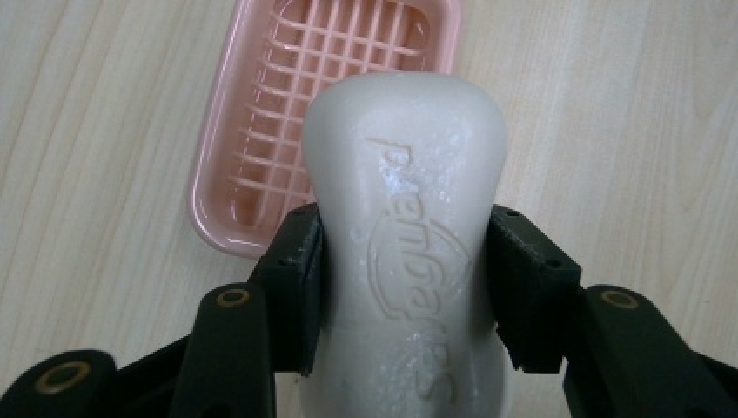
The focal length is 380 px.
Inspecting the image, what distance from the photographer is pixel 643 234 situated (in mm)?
174

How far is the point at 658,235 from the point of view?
175 mm

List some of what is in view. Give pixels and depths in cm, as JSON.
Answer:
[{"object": "white soap bar", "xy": [404, 235], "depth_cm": 7.3}]

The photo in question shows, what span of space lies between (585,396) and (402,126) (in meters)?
0.06

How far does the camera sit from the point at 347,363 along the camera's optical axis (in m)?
0.07

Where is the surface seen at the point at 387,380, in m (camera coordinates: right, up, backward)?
(0.003, -0.032, -0.070)

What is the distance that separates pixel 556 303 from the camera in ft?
0.23

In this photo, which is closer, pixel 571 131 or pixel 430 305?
pixel 430 305

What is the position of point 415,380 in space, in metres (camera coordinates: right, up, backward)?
(0.008, -0.032, -0.070)

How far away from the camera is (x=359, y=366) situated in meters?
0.07

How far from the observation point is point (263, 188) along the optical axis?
0.15 metres

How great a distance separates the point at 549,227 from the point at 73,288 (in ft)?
0.70

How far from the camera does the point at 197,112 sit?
0.17 metres

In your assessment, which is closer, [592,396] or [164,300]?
[592,396]

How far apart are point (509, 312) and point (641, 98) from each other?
15.8 centimetres

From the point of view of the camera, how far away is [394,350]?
0.07 m

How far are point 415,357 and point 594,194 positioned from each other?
14.5 cm
